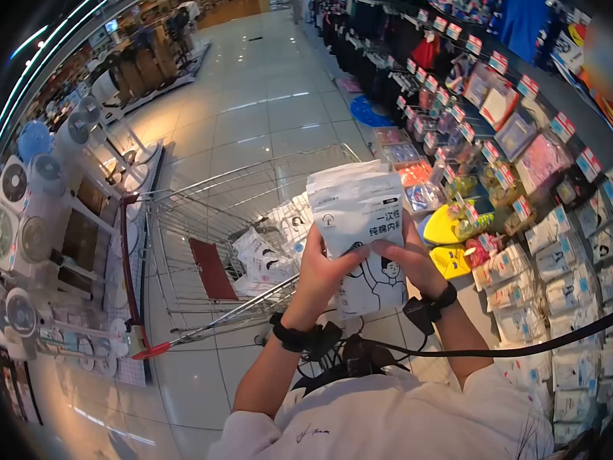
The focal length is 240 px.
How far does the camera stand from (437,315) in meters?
0.302

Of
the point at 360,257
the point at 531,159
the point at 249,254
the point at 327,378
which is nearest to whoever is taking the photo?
the point at 360,257

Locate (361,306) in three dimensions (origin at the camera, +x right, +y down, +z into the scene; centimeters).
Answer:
(8.2, 11.5, 33.3)

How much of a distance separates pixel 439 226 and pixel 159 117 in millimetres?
3190

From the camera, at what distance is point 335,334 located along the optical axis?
33.5 cm

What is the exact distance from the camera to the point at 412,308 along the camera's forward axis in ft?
1.003

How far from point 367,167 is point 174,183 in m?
1.980

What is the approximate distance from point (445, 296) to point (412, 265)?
3.20 inches

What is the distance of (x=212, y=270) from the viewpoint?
33.04 inches

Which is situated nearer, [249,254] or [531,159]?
[531,159]

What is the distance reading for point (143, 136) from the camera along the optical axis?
2270 mm

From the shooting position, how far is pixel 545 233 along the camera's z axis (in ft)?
1.658

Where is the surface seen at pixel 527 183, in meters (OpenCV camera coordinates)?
(0.797, -0.178, 0.558)

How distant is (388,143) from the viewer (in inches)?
63.00

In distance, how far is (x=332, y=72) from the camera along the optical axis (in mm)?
2190

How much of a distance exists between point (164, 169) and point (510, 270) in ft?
8.749

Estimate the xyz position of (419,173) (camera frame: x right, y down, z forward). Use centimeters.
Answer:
(79.6, -40.8, 149.7)

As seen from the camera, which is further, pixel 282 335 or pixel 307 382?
pixel 307 382

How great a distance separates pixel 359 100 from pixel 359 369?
88.15 inches

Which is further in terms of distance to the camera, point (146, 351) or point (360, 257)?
point (146, 351)

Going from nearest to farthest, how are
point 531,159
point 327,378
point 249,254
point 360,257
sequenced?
point 360,257
point 327,378
point 531,159
point 249,254

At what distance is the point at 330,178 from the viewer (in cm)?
33.7

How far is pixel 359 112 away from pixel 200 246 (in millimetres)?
1777
